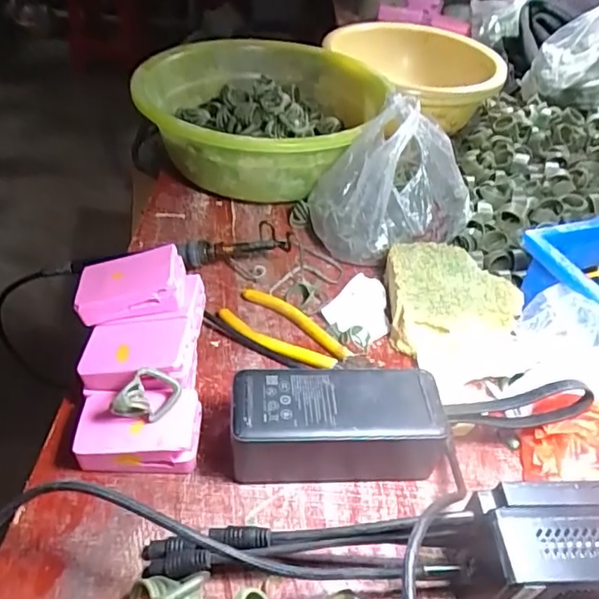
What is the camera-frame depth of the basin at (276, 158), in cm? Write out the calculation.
Edges: (130, 77), (378, 113)
True size parallel to the image plane ≈ 26.5 cm
Size in the image = √((378 − 130)² + (113 − 77)²) = 251 px
Focal length ≈ 560 px
Depth = focal length × true size ÷ size in the image = 560 × 26.5 ÷ 251 = 59.1 cm
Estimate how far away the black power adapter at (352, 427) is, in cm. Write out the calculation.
Edges: (230, 426), (448, 426)
True size parallel to the image plane ≈ 14.0 cm
Size in the image = 448 − 230 = 218 px
Depth = focal length × true size ÷ size in the image = 560 × 14.0 ÷ 218 = 36.0 cm
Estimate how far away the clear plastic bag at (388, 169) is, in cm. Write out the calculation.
Edges: (440, 128), (332, 257)
True size parallel to the image plane ≈ 15.1 cm
Size in the image = √((440 − 332)² + (257 − 128)²) = 168 px
Depth = focal length × true size ÷ size in the image = 560 × 15.1 ÷ 168 = 50.3 cm
